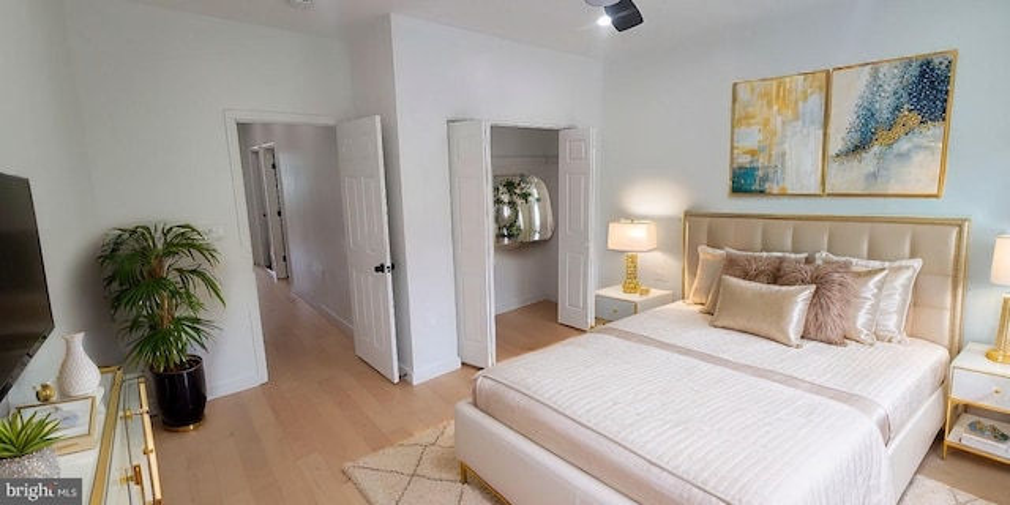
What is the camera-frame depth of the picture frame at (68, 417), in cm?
144.1
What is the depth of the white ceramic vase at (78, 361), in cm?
165.3
